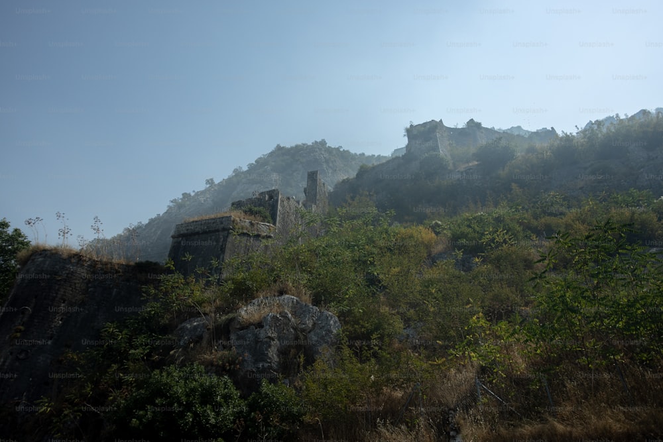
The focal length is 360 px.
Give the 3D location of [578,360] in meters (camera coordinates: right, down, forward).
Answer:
(3.36, 1.91, 4.86)

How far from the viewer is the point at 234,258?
33.7ft

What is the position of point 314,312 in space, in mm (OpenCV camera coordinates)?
(-375, 2030, 7918)

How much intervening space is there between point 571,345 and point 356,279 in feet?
17.3

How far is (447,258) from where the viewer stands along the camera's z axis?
1282 cm

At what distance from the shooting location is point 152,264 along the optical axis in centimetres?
1065

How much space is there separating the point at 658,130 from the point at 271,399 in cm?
2675

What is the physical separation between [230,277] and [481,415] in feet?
21.0

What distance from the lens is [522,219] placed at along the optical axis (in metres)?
15.4

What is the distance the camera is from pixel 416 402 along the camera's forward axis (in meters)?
5.83

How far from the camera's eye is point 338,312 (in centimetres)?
825

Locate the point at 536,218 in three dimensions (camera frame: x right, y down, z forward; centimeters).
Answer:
(915, -12, 1592)

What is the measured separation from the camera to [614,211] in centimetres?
1307

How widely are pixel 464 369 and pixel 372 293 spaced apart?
150 inches

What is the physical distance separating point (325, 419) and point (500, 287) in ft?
19.7

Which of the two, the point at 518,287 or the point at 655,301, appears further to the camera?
the point at 518,287

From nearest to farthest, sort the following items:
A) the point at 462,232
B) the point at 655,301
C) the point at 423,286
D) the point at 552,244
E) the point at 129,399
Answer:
the point at 655,301 < the point at 129,399 < the point at 423,286 < the point at 552,244 < the point at 462,232

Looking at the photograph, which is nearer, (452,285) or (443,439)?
(443,439)

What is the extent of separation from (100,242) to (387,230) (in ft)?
30.3

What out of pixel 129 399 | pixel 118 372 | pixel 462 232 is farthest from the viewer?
pixel 462 232

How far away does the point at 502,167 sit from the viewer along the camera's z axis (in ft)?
87.4

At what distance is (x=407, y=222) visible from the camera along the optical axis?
23.1 metres

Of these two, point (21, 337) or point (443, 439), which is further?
point (21, 337)
